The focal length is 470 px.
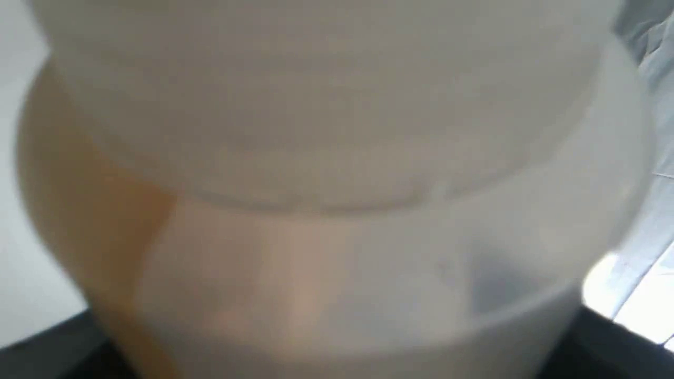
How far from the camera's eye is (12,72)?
222mm

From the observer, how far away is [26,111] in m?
0.236

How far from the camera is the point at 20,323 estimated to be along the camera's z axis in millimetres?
283

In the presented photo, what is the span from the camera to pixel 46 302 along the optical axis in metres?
0.295

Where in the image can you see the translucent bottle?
[337,185]

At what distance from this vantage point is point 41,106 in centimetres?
24.1

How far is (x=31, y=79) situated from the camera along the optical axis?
23.2 cm

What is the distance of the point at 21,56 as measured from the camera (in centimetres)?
22.3

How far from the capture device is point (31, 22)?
0.734 feet
